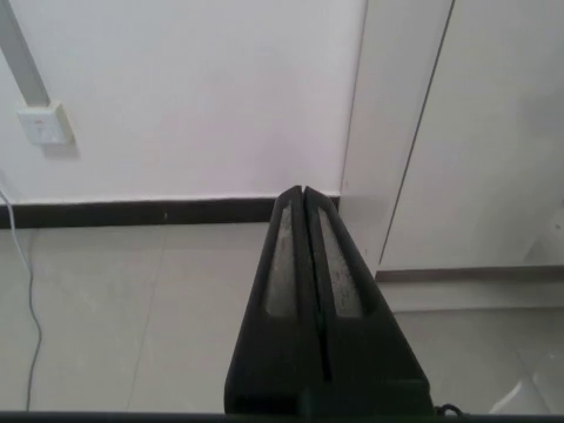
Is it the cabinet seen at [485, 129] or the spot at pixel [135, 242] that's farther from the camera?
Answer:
spot at pixel [135, 242]
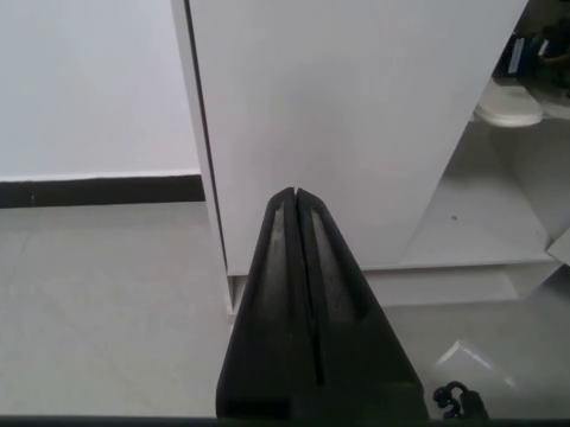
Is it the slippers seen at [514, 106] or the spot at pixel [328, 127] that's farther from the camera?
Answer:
slippers seen at [514, 106]
